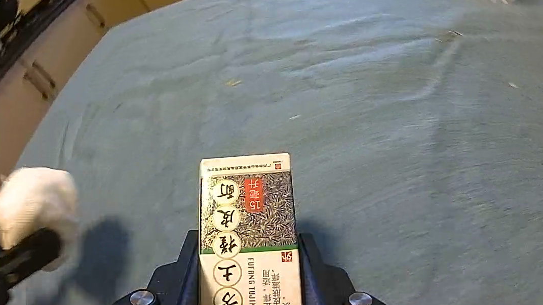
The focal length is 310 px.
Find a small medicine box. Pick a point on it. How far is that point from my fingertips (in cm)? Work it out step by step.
Where the fingertips would meet: pixel (249, 244), depth ≈ 12.9 cm
Small medicine box: pixel (249, 255), depth ≈ 10.2 cm
Ahead = object depth - fingertip depth = 10.2 - 12.9 = -2.7 cm
Right of the fingertips ≈ 0.0 cm
Down from the fingertips ≈ -0.4 cm
Total distance = √(ahead² + right² + down²) = √((-2.7)² + 0.0² + (-0.4)²) = 2.7 cm
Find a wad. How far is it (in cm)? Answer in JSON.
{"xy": [35, 204], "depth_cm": 13.7}
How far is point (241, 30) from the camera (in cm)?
31.7
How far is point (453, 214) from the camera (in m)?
0.135
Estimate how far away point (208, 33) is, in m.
0.341
